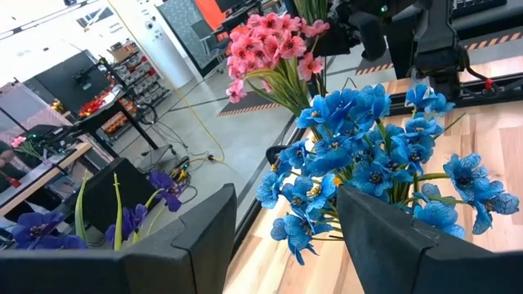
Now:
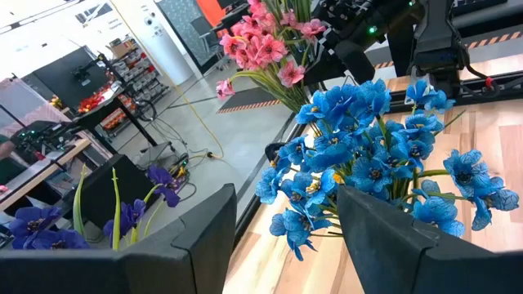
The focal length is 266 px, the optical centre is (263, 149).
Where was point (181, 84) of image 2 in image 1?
[181, 87]
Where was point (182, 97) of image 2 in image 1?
[183, 100]
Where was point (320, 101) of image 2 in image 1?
[320, 106]
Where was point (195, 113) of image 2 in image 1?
[196, 116]
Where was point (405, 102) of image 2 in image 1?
[405, 105]
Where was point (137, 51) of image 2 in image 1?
[138, 55]
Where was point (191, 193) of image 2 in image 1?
[192, 196]
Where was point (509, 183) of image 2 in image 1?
[510, 185]
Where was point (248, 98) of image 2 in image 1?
[247, 101]
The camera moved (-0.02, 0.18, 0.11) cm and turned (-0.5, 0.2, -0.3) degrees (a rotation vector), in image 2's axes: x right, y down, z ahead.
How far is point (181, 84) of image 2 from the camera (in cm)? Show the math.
In image 1: (181, 87)
Lens distortion: small
Corrected for the turn = (181, 87) rotated by (0.5, -0.2, 0.3) degrees = (180, 84)
Parallax in x = 180 − 181 = -1 px, too small to triangulate
Depth by eye ≈ 605.4 cm
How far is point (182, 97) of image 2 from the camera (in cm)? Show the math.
In image 1: (183, 100)
Lens distortion: small
Corrected for the turn = (183, 100) rotated by (0.5, -0.2, 0.3) degrees = (182, 97)
Parallax in x = 182 − 182 = 0 px, too small to triangulate
Depth by eye ≈ 530.5 cm
